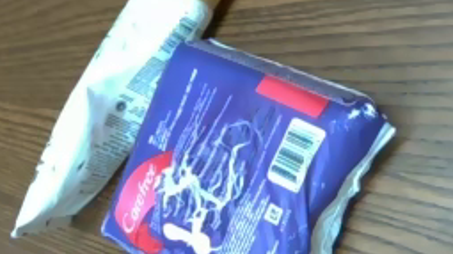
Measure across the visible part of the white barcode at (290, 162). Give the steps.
Actual size ≈ 3.3 cm
Edges: (280, 186), (309, 125)
Size in the image = sqrt((309 - 280)^2 + (186 - 125)^2) = 68 px
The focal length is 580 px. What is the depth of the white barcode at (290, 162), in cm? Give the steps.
Distance = focal length * actual size / size in the image = 580 * 3.3 / 68 = 28.1 cm
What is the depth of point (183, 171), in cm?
29.6
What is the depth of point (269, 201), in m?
0.281
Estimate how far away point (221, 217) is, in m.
0.291
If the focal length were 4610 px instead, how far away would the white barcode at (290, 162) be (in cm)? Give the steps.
Distance = focal length * actual size / size in the image = 4610 * 3.3 / 68 = 223.7 cm
